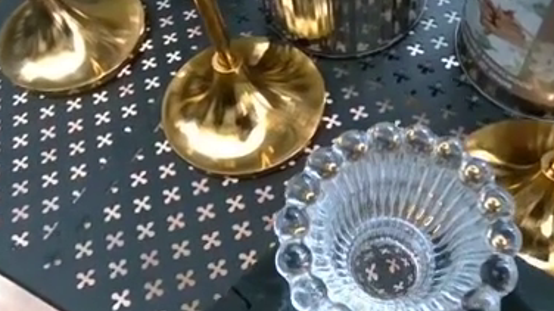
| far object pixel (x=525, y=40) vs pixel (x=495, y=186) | pixel (x=525, y=40) |
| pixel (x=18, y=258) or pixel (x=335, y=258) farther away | pixel (x=18, y=258) |
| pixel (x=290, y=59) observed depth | 20.3 centimetres |
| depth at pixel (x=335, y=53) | 20.8 centimetres |
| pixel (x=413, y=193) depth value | 8.4 centimetres |
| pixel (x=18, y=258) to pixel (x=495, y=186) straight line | 17.4 centimetres |
